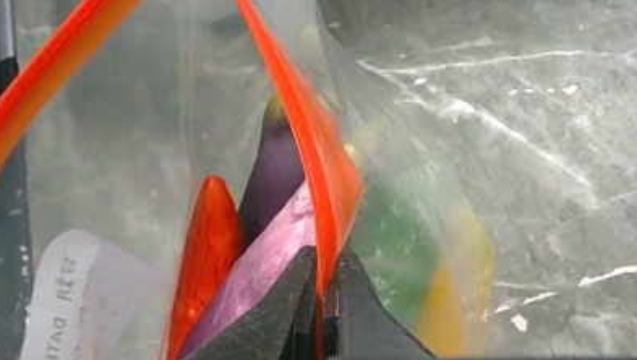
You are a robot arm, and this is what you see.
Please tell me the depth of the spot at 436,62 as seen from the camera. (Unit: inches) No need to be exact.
16 inches

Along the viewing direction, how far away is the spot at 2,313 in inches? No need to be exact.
16 inches

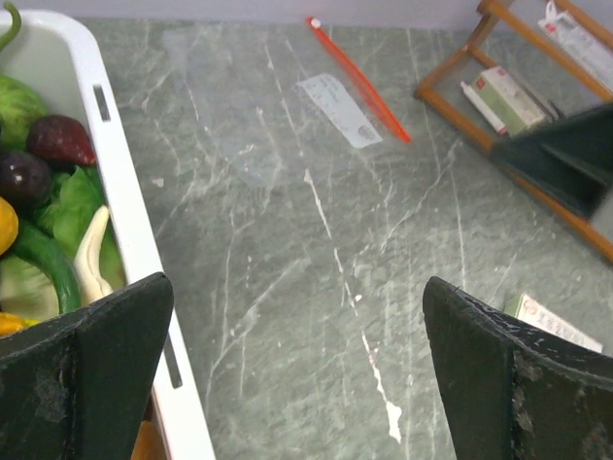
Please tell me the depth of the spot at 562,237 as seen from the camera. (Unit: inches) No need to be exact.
24 inches

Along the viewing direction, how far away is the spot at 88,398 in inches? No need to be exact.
4 inches

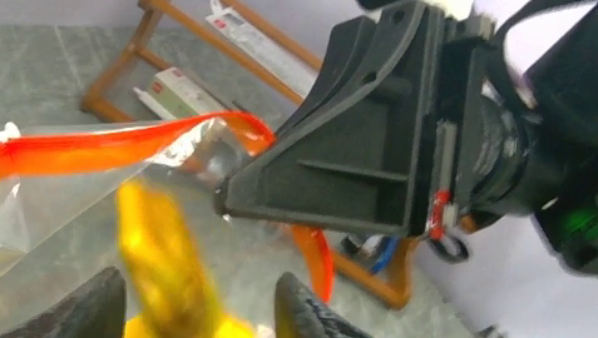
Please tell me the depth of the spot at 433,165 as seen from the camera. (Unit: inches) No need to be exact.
9 inches

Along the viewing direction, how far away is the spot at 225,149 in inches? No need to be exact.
8 inches

